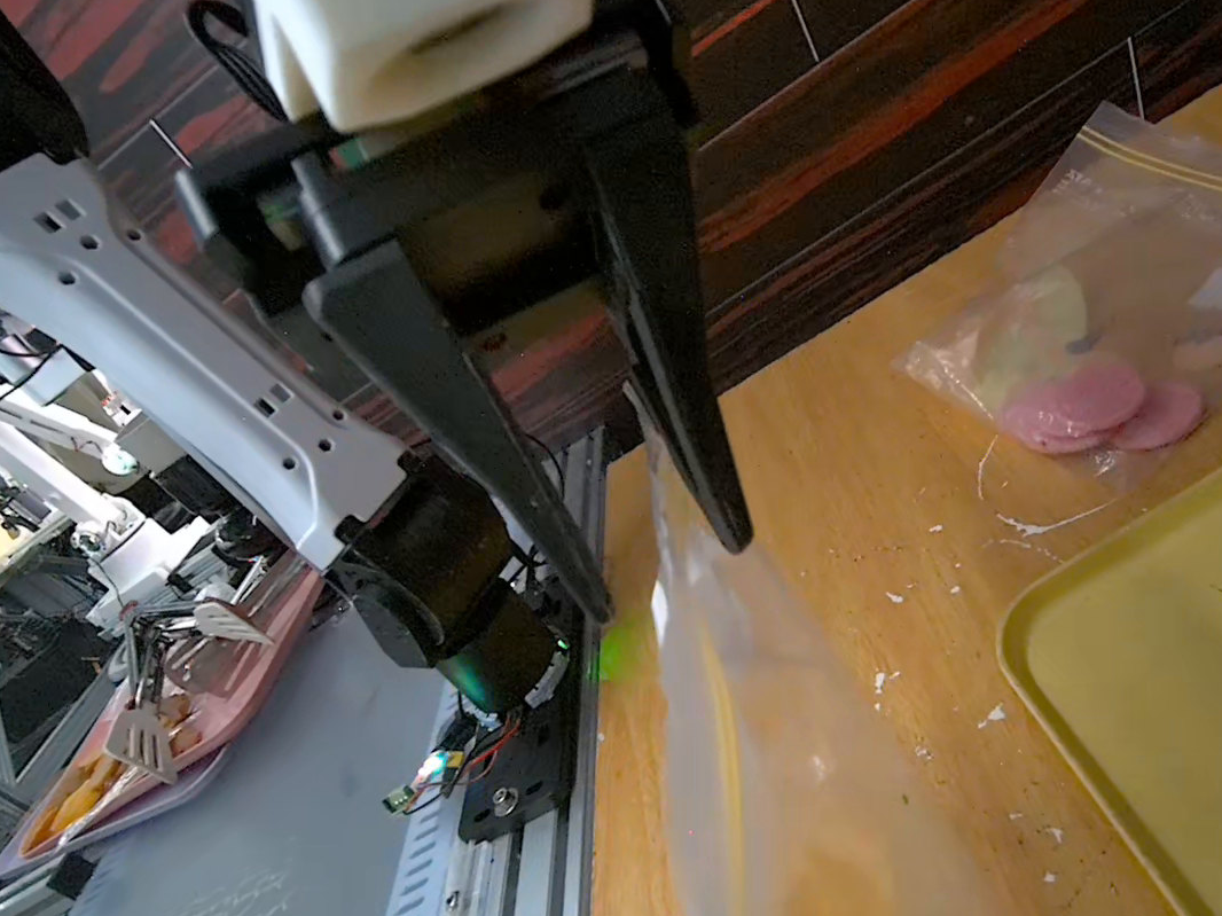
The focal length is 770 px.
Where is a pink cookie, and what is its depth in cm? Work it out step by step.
Location: (1167, 416)
Opposite edges: (1135, 449), (1191, 386)
Span in the image = sqrt((1191 - 1135)^2 + (449 - 386)^2) = 84 px
Real span ≈ 4.1 cm
Distance = focal length * real span / span in the image = 770 * 4.1 / 84 = 37.6 cm
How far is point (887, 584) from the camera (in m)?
0.40
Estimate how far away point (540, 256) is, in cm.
16.7
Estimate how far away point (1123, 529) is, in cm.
32.6
